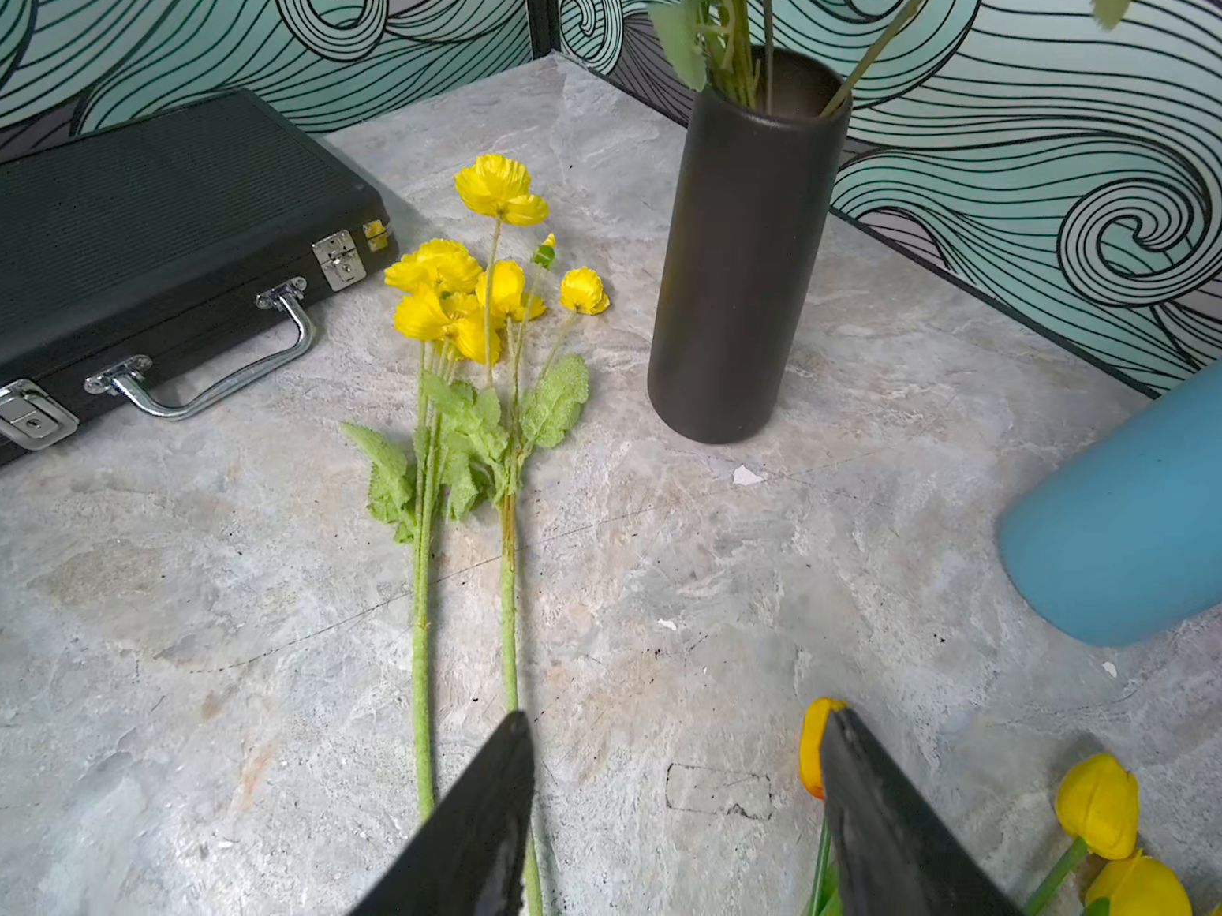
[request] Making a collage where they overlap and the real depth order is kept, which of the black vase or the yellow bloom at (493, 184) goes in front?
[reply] the black vase
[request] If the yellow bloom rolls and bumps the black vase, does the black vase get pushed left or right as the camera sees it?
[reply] right
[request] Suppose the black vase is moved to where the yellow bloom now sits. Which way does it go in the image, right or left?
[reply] left
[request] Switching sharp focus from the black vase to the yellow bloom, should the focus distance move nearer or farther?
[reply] farther
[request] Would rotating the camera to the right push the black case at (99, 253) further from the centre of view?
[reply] yes
